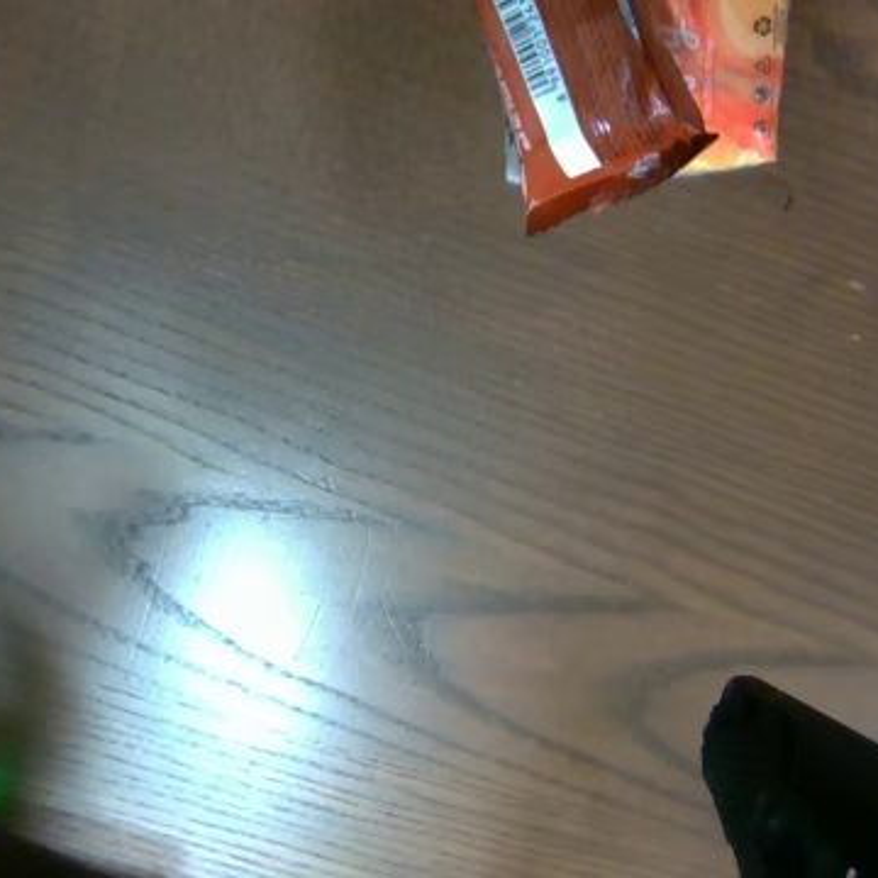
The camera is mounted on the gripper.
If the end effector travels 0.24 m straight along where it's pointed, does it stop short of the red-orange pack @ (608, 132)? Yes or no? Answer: No.
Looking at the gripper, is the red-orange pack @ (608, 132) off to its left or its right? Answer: My answer: right.
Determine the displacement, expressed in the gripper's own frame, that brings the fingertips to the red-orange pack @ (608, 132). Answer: It's 0.073 m to the right, 0.054 m up and 0.144 m forward in the gripper's frame.
